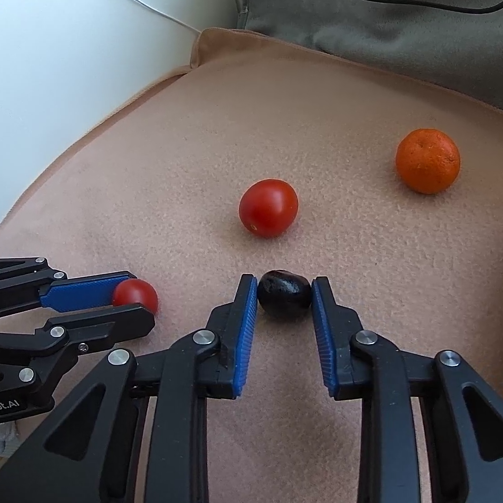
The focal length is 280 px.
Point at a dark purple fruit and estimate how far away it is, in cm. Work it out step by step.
Location: (285, 293)
Edges: (284, 270), (284, 320)
Size in the image = 320 - 270 = 50 px
Real size ~ 2.2 cm
Distance = focal length * real size / size in the image = 280 * 2.2 / 50 = 12.3 cm
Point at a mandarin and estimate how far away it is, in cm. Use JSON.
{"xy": [428, 161], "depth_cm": 13.9}
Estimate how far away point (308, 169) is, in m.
0.182
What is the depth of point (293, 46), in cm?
28.8
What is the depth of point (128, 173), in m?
0.211
